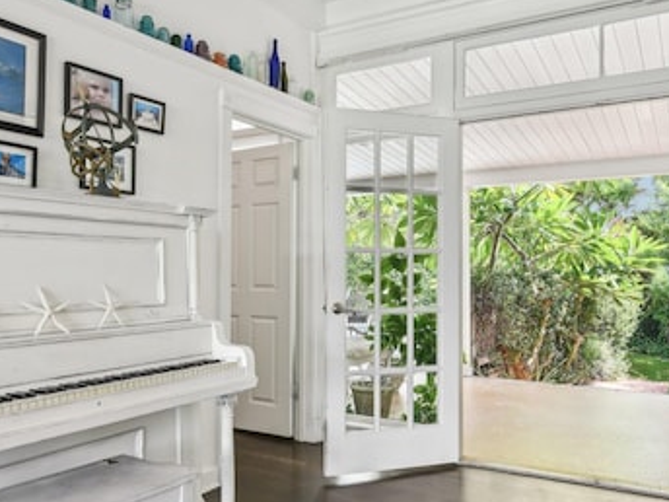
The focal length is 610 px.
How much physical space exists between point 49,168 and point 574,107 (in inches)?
104

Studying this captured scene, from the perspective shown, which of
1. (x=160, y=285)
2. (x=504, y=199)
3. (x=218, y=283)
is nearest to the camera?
(x=160, y=285)

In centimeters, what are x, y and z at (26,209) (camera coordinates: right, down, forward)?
(-96, -13, 194)

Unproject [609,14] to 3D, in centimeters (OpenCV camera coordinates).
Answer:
(144, -123, 321)

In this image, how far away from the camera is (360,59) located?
3960 millimetres

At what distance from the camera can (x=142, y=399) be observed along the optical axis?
1932 millimetres

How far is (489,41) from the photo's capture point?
3.55 metres

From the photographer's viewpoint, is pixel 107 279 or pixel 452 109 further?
pixel 452 109

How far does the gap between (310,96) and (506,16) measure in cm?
128

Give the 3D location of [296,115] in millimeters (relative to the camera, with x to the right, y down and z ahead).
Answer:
(-231, -833, 3834)

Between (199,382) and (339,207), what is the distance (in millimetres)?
1511

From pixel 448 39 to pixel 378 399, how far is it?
216 cm

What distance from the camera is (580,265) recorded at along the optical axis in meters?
7.85

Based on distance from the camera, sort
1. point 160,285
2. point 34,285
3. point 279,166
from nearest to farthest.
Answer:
point 34,285 → point 160,285 → point 279,166

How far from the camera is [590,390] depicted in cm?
628

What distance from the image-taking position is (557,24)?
335 centimetres

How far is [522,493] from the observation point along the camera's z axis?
3.10 meters

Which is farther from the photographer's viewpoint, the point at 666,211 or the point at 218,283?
the point at 666,211

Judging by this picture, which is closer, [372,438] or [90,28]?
[90,28]

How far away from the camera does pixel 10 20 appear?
229 centimetres

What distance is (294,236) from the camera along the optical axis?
13.2ft

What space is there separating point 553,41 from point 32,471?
10.6 feet

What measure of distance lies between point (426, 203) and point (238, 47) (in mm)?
1383
